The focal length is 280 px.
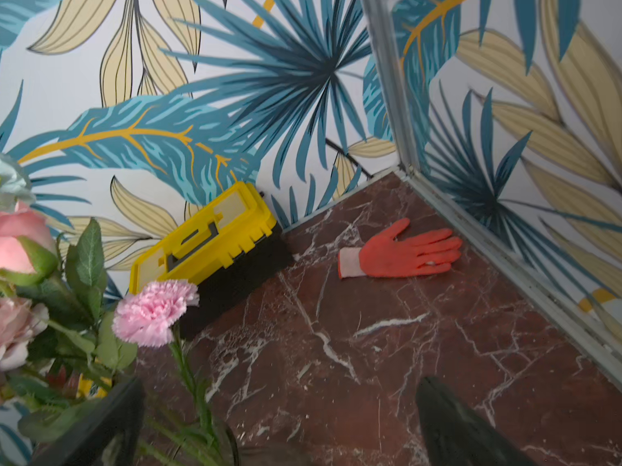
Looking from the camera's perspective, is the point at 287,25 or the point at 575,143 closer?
the point at 575,143

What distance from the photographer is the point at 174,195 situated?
64.2cm

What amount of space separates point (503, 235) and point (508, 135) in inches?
8.05

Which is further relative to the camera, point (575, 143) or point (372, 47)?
point (372, 47)

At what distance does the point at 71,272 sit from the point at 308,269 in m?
0.472

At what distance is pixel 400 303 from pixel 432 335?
70 mm

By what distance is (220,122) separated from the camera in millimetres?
584

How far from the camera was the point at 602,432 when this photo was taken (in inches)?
13.65

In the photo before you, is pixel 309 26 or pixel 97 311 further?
pixel 309 26

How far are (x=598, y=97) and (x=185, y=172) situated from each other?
2.139ft

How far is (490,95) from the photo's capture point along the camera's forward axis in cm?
40.8

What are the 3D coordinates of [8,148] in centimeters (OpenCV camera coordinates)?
(-60.7, -15.9, 48.1)

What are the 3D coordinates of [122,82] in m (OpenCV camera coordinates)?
(-0.363, -0.270, 0.488)

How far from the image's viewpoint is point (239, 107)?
578mm

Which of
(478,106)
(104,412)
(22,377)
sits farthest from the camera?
(478,106)

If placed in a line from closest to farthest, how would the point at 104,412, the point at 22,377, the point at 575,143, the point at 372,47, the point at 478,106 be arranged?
the point at 104,412
the point at 22,377
the point at 575,143
the point at 478,106
the point at 372,47

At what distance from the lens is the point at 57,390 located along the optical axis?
20.2 centimetres

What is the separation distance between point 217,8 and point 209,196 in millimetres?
361

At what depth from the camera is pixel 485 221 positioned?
593 mm

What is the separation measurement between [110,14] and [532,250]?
798 mm

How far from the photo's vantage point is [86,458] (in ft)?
0.204

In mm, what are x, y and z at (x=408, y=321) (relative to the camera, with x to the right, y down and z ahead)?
(161, 140, 493)

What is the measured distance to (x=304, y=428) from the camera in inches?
17.56
